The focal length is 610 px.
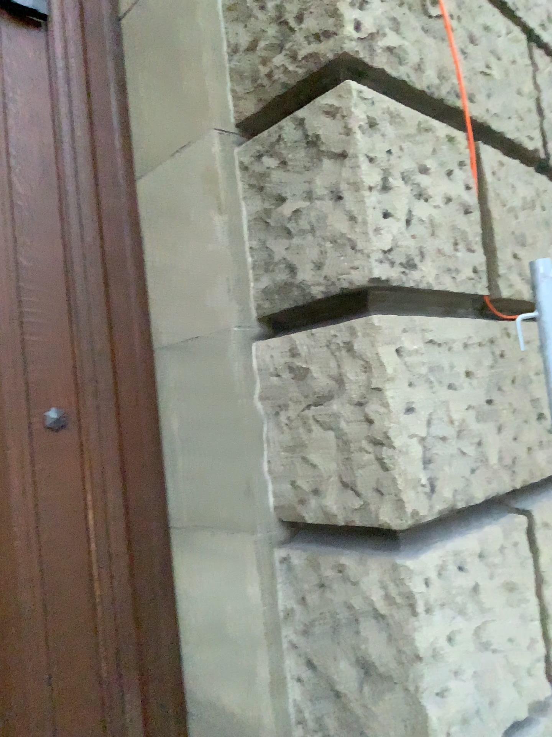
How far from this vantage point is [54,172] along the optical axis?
1.69 meters

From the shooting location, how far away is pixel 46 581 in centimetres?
154

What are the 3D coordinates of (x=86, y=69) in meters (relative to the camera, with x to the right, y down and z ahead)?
(-0.55, -0.85, 1.79)

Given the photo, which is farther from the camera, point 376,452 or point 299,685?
point 299,685

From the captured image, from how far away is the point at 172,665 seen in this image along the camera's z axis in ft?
5.41

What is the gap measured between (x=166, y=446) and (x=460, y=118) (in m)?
1.23

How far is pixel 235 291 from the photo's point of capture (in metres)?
1.53

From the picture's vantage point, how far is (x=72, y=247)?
1.69 m

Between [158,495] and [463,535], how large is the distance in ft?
2.72

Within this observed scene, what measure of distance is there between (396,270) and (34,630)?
4.04ft

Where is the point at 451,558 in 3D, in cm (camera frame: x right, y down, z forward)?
(39, 43, 134)

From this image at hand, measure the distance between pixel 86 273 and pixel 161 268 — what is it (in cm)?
21

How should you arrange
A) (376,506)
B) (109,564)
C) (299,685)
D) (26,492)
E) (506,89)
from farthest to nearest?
(506,89), (109,564), (26,492), (299,685), (376,506)

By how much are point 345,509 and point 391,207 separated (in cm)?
68

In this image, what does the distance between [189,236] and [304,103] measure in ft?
1.42

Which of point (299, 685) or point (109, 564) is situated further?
point (109, 564)

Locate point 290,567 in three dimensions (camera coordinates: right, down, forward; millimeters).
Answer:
(37, 487, 1443)

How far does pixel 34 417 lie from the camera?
1.58 meters

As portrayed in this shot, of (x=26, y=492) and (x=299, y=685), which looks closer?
(x=299, y=685)

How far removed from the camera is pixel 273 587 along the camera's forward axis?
1474mm

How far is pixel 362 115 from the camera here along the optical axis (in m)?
1.35

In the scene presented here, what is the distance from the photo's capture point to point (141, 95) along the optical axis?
1754mm

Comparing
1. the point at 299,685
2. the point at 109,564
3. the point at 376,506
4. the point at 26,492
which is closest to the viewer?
the point at 376,506
